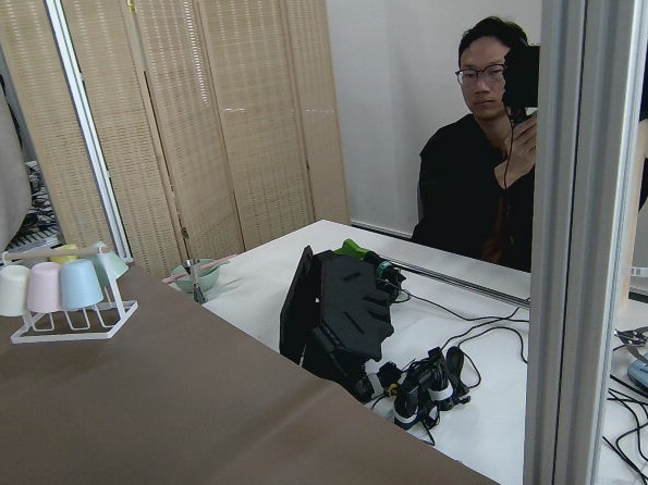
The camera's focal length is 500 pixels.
### Looking at this photo, what's the depth of pixel <270, 177> (inches)? No need to be exact.
91 in

### What distance separates pixel <205, 418> from pixel <65, 69> (inches)? No need to be exact.
35 in

### Estimate the extra distance from the camera to pixel <28, 234> compared with pixel <141, 364>. Report lengths in inches. No need to be exact.
36 in

### What depth would a depth sensor at the camera report for pixel <205, 418> (inches)? No need to be exact.
30 in

